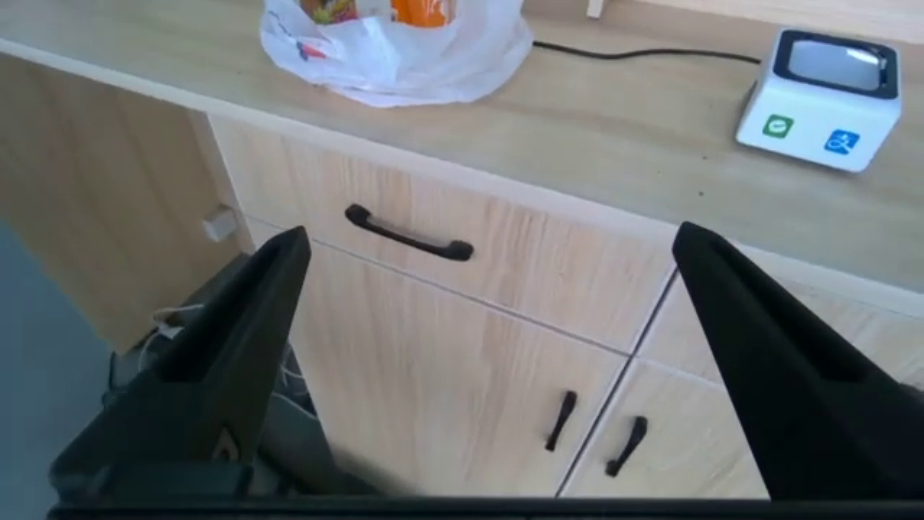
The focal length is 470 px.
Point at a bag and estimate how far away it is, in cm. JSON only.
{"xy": [390, 58], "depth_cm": 33.7}
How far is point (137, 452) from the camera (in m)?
0.063
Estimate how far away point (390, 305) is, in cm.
56.0
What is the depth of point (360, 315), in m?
0.610
